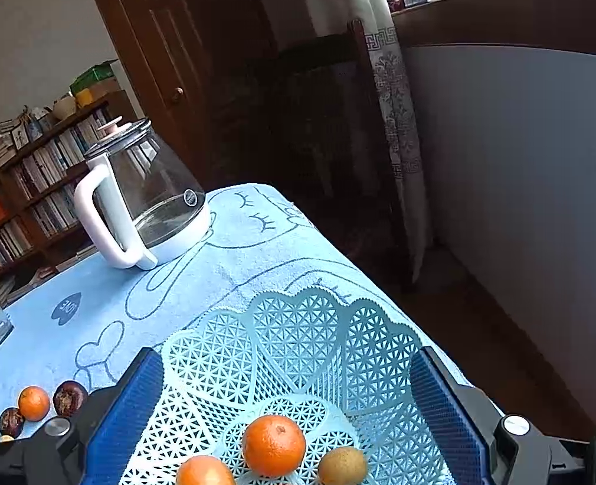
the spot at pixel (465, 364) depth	90.8 centimeters
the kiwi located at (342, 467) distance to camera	17.2 centimeters
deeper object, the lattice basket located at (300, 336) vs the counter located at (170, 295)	the counter
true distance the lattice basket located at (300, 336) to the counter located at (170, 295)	20.8 centimeters
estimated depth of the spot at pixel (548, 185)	57.7 centimeters
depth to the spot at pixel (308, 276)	35.1 centimeters
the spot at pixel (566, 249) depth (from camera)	57.7 centimeters
